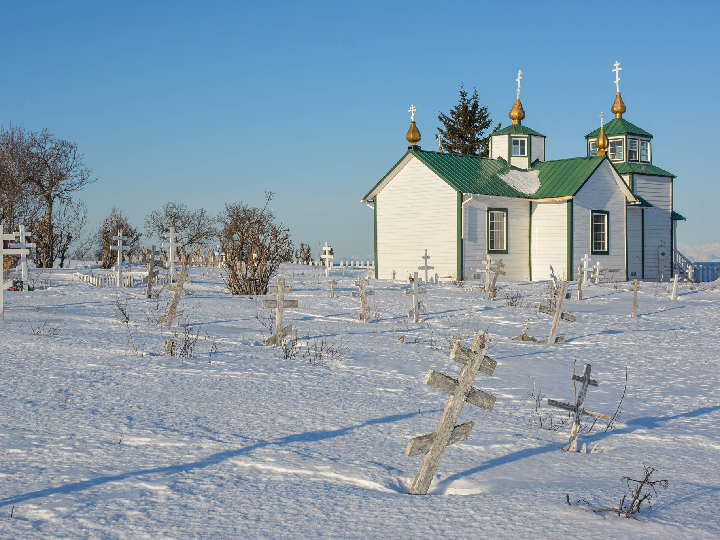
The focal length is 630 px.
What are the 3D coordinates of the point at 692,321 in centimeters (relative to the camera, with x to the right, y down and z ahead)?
(762, 119, 1443)

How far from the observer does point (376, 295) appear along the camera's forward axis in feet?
57.7

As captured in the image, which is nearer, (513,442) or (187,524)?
(187,524)

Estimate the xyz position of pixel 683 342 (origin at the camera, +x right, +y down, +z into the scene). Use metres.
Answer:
(5.96, 1.34, 11.60)

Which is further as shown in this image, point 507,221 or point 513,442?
point 507,221

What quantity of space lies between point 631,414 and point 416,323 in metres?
6.66

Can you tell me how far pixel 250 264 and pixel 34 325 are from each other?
25.7 ft

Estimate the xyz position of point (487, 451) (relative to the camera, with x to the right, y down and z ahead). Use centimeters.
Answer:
(103, 147, 511)

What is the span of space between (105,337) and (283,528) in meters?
6.40

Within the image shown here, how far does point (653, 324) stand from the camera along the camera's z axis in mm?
13755

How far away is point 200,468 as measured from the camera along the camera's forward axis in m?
4.37

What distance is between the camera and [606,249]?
25533 millimetres

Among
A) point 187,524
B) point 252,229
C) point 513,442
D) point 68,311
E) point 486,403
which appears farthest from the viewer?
point 252,229

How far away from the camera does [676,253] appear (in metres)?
29.9

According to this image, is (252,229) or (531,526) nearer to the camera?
(531,526)

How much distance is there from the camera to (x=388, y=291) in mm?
19458

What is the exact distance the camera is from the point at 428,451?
418 cm

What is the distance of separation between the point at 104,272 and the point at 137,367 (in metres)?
15.9

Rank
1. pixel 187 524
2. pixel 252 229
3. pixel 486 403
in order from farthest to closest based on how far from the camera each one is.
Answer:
1. pixel 252 229
2. pixel 486 403
3. pixel 187 524

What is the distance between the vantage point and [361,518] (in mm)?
3647

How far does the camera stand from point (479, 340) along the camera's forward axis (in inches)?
164

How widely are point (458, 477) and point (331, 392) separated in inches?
95.8

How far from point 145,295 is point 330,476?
477 inches
